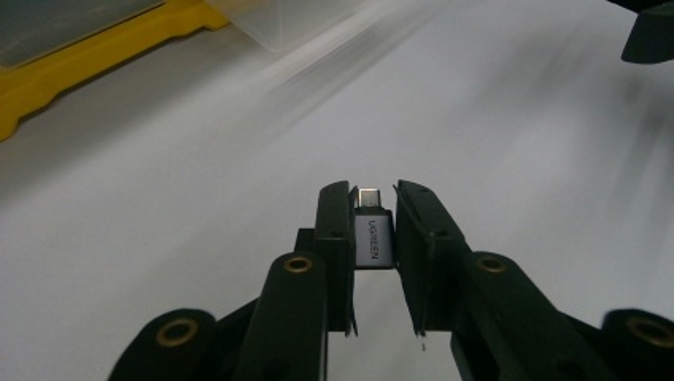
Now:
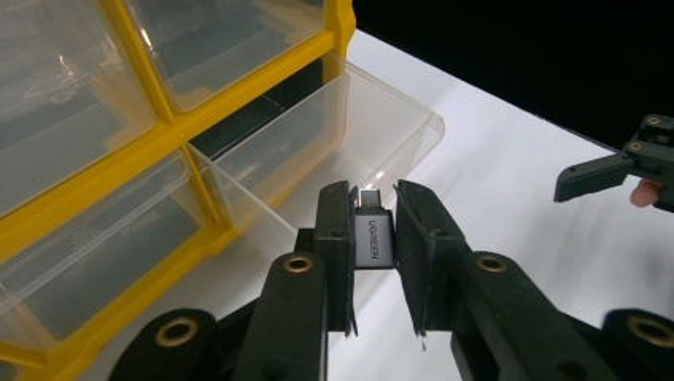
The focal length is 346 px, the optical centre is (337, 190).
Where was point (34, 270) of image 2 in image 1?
out of view
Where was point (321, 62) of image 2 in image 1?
out of view
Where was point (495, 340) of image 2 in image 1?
on the gripper
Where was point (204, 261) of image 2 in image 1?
[172, 46]
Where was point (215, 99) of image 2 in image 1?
out of view
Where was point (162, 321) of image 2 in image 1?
on the gripper
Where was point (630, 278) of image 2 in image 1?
[609, 96]
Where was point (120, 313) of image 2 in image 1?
[75, 57]
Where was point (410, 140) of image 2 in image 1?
out of view
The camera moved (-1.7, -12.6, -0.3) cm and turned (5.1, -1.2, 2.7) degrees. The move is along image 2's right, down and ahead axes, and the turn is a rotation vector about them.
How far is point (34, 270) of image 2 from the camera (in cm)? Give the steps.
Same point in image 1: out of view, so can't triangulate
Estimated depth ≈ 14.6 cm
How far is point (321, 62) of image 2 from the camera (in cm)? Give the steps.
Same point in image 1: out of view, so can't triangulate
Estimated depth ≈ 24.7 cm
